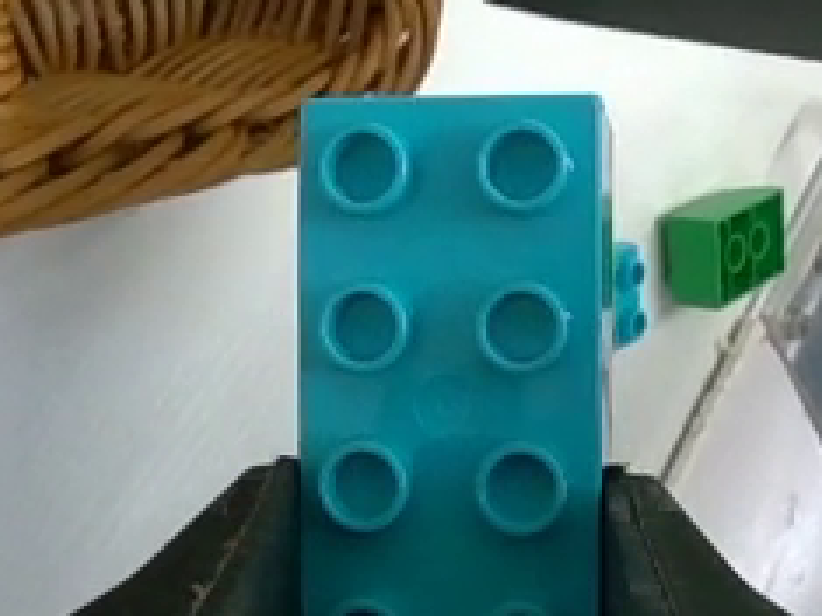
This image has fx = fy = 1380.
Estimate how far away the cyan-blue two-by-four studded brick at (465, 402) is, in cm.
14.2
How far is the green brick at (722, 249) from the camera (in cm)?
46.4
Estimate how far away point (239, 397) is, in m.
0.328
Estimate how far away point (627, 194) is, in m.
0.446
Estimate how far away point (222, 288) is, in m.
0.320
